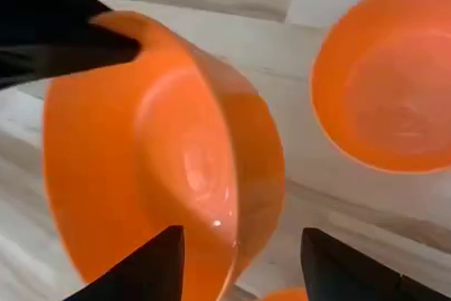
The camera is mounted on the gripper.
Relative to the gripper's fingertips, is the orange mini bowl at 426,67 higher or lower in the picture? higher
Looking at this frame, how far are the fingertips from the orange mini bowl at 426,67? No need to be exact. 22 centimetres
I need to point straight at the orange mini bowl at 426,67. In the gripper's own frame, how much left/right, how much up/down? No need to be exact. 14 centimetres to the right / 5 centimetres up
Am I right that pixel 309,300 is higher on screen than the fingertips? no
